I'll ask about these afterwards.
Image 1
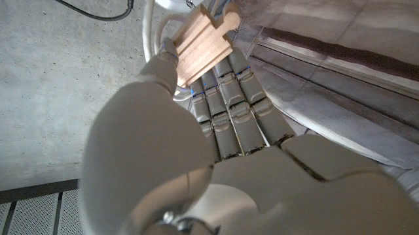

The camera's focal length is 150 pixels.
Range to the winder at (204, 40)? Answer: 11.7 cm
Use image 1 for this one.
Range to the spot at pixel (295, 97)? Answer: 49.8 cm
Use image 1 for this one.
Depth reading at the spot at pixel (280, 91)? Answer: 54.6 cm
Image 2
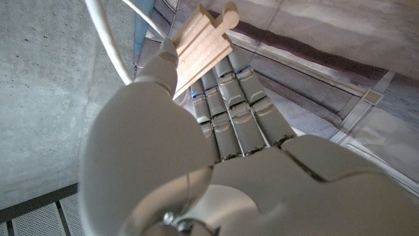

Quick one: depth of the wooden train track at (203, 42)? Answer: 11.5 cm
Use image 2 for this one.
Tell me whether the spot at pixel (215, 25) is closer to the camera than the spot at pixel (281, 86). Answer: yes
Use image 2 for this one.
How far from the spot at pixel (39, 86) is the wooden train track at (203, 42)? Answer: 93.9 cm
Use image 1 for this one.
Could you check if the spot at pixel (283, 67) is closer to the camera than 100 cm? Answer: yes
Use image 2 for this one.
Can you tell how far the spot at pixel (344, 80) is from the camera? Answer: 35.5 cm
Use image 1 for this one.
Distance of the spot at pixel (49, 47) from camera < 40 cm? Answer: no
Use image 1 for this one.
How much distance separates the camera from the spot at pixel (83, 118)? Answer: 86.0 cm
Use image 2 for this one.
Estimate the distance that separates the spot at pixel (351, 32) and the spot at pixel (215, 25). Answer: 45.0 cm
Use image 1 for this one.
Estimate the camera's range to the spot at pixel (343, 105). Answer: 40.0 cm
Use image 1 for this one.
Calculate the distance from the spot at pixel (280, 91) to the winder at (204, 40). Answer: 51.4 cm
